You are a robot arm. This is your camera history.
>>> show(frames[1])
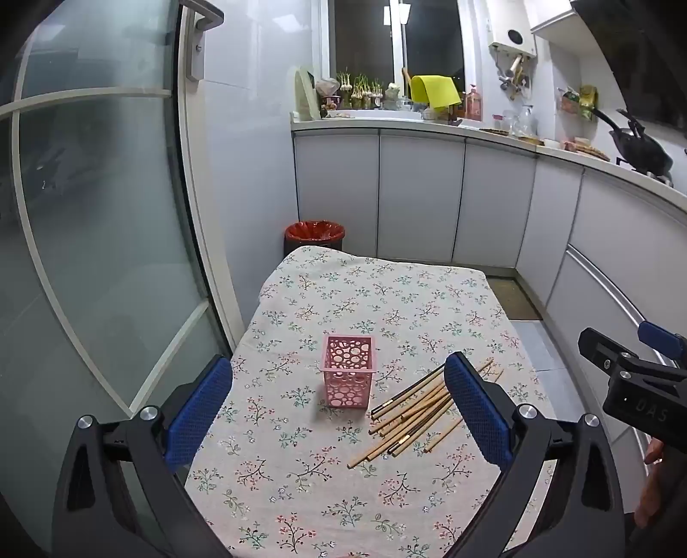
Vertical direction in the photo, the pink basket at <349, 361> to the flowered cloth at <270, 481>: down.
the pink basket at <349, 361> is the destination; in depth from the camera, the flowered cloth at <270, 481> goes farther
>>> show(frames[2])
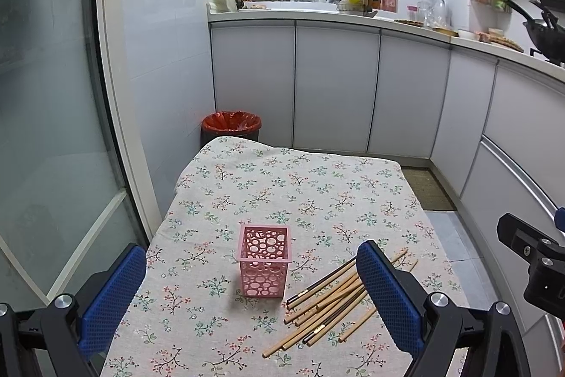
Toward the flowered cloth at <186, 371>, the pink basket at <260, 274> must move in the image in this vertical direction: down.
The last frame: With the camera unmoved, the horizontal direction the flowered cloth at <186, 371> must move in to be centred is right.
